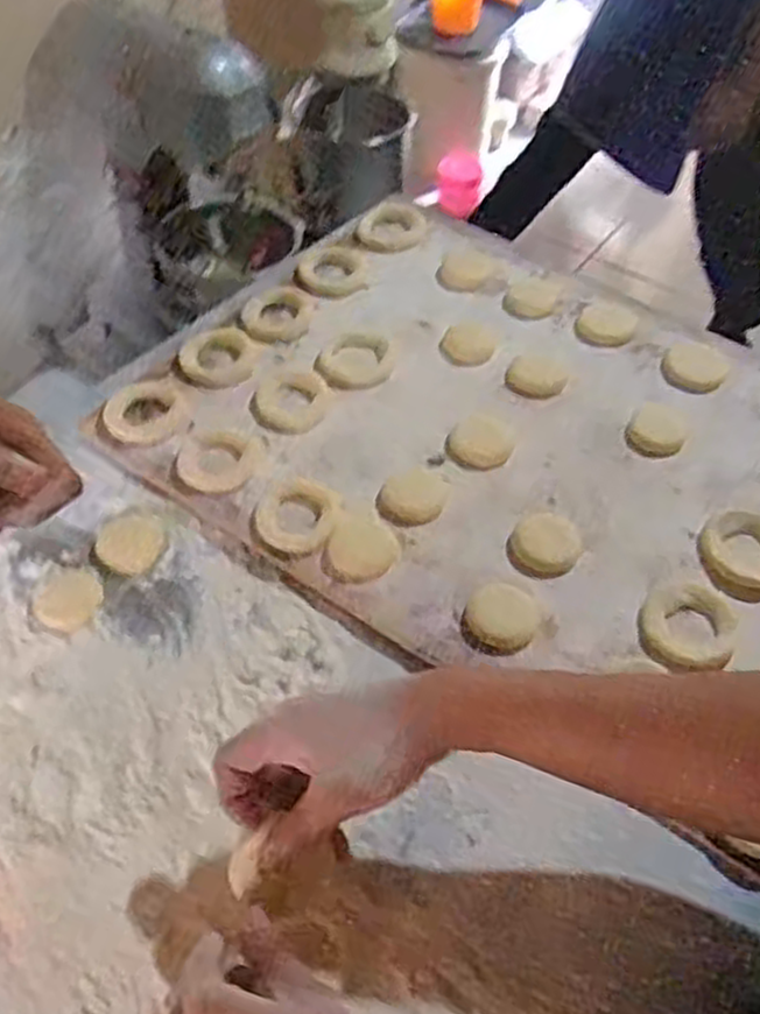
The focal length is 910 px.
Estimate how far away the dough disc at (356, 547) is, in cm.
65.0
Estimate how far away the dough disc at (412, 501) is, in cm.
67.8
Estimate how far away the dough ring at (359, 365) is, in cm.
77.4
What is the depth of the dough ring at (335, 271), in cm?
85.1
